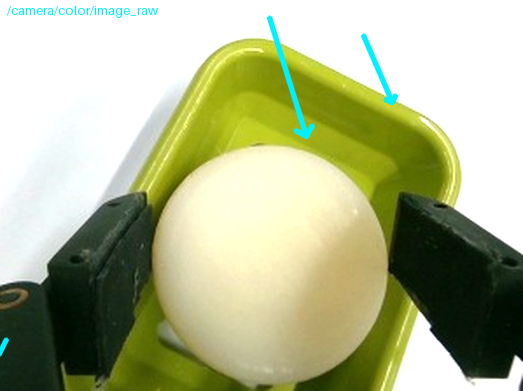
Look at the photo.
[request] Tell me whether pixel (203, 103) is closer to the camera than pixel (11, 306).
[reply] No
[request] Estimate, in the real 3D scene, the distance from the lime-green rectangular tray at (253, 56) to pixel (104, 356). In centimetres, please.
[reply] 9.7 centimetres
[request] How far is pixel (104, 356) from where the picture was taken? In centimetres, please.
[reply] 6.8 centimetres
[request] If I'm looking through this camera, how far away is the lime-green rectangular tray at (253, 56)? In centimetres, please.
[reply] 12.4 centimetres
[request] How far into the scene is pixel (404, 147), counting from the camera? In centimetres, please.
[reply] 13.7 centimetres
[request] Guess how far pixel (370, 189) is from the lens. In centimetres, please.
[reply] 14.9 centimetres
